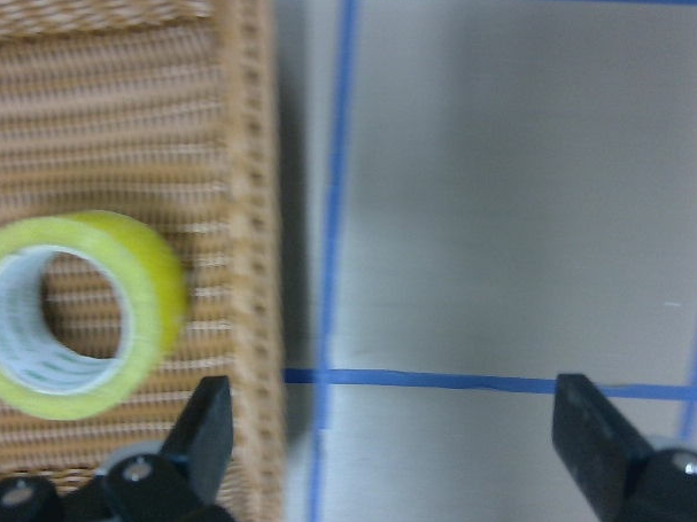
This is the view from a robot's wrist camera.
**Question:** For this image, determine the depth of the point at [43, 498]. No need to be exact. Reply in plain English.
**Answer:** Along the camera's viewing axis, the point at [43, 498] is 93 millimeters out.

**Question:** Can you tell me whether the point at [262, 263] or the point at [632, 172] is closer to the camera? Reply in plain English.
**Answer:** Comparing how far the point at [262, 263] and the point at [632, 172] are from the camera, the nearer is the point at [262, 263].

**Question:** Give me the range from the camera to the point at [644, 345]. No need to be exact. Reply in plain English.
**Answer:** The point at [644, 345] lies at roughly 340 millimeters from the camera.

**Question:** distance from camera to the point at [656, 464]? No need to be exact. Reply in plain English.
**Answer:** The z-distance from the camera to the point at [656, 464] is 102 millimeters.

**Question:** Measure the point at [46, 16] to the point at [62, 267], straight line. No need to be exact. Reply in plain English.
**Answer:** The point at [46, 16] and the point at [62, 267] are 134 millimeters apart.

